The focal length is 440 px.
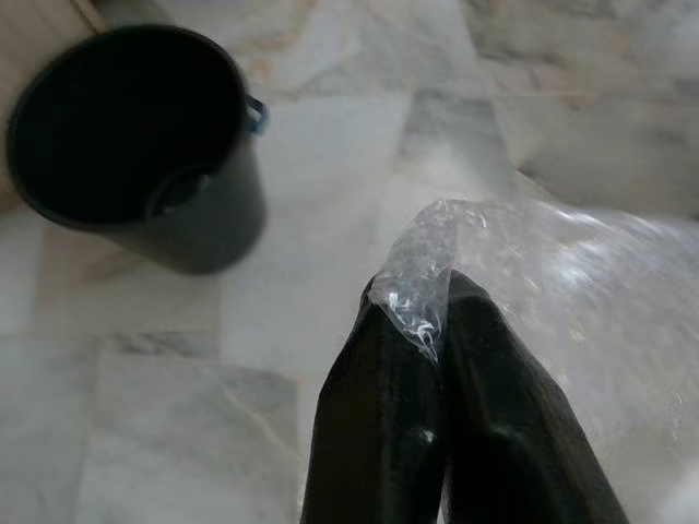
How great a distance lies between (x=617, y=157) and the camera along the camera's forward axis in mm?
810

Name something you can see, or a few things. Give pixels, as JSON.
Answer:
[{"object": "clear crumpled plastic bag", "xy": [568, 295]}]

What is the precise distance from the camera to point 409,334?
0.064m

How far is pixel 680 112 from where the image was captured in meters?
0.827

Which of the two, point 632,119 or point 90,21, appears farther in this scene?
point 632,119

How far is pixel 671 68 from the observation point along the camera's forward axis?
84.9 centimetres

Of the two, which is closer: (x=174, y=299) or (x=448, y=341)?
(x=448, y=341)

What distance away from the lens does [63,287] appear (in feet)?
2.628

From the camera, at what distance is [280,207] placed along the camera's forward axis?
79.4 centimetres

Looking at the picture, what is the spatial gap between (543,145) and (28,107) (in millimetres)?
802

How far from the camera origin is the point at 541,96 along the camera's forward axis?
0.839 m

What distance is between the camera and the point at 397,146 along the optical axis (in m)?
0.818

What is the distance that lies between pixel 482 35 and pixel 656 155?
0.402m

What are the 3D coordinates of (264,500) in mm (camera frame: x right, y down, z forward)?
(-118, 345, 628)

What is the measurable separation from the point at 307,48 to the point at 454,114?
0.324 meters

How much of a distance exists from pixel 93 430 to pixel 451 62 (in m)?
0.902

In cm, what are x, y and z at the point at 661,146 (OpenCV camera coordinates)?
(58.3, -20.8, 81.4)

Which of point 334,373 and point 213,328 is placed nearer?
point 334,373
